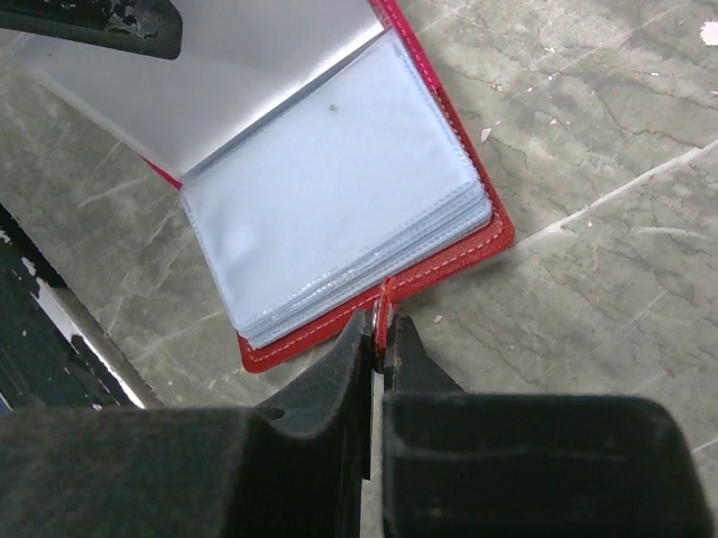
How far into the scene is the point at (690, 144), counting from the camera, in inches? -> The point at (690, 144) sits about 5.1 in away.
The point at (625, 241) vs the point at (11, 251): is the first one nearer the camera? -> Yes.
need distance the point at (500, 161) to the point at (365, 405)
[inches] -> Approximately 3.8 in.
Please report the distance between the lens and the point at (365, 405). [inches] -> Somewhere near 3.5 in.
Looking at this photo, what's the depth of the point at (226, 402), in inches? -> 7.7 in, roughly.
how far away is the point at (330, 257) from the camera in this shot
[inches] -> It's about 6.3 in away.
How far into the scene is the point at (500, 161), counting from the camera, in inches? -> About 5.9 in from the camera.
How far from the point at (625, 241) is the point at (226, 402), in inches? -> Straight line: 6.1 in.
